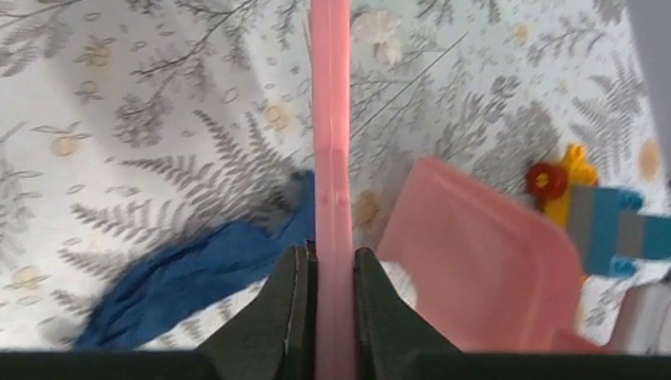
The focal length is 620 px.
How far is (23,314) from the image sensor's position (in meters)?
0.26

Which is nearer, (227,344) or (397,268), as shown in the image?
(227,344)

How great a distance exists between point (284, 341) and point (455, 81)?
13.78 inches

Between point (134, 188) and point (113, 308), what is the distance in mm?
55

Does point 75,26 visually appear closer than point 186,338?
Yes

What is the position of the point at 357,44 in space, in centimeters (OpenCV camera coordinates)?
(1.3, -8.5, 35.9)

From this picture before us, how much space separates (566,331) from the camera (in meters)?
0.39

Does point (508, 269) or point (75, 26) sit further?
point (508, 269)

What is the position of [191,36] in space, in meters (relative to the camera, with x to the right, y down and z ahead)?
(-0.069, -0.074, 0.297)

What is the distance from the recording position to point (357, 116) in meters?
0.36

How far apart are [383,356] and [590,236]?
0.40m

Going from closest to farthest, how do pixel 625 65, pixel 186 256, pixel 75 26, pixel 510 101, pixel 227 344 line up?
pixel 227 344 < pixel 75 26 < pixel 186 256 < pixel 510 101 < pixel 625 65

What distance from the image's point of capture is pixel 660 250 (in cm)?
40.1

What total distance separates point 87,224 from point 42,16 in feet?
0.30

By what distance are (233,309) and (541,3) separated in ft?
1.06

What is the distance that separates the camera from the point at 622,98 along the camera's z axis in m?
0.55

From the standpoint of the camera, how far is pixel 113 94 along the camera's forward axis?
277 mm

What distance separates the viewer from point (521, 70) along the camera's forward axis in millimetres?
456

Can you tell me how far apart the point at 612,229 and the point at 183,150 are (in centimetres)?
29.8

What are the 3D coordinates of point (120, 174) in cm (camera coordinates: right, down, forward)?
(-9.7, -0.7, 28.2)

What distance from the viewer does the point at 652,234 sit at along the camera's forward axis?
40.4cm

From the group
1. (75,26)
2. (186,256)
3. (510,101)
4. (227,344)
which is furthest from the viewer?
(510,101)

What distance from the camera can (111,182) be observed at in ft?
0.92
